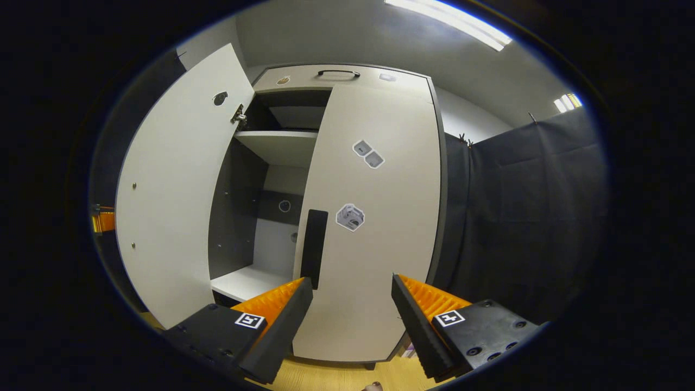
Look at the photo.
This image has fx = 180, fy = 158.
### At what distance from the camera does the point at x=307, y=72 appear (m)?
0.349 m.

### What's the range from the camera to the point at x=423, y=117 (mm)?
321 mm.

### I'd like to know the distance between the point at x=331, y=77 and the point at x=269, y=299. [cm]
51.0 cm.

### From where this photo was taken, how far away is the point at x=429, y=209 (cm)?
29.0 cm.

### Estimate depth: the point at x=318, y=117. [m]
0.502 m.

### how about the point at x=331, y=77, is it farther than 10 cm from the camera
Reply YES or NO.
YES.

